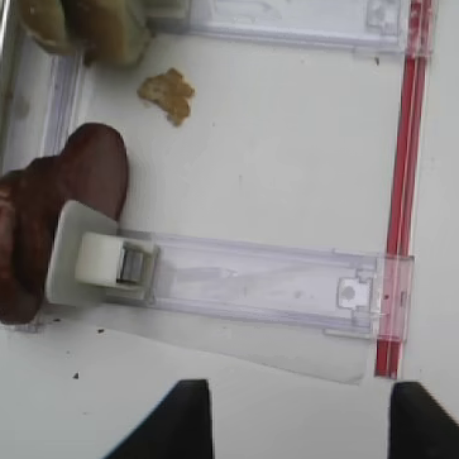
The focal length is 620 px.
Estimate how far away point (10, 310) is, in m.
0.238
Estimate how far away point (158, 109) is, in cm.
29.2
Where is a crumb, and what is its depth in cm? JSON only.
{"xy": [167, 89], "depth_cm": 29.2}
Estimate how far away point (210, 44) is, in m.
0.294
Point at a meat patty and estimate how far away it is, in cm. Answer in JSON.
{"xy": [89, 173], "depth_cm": 24.2}
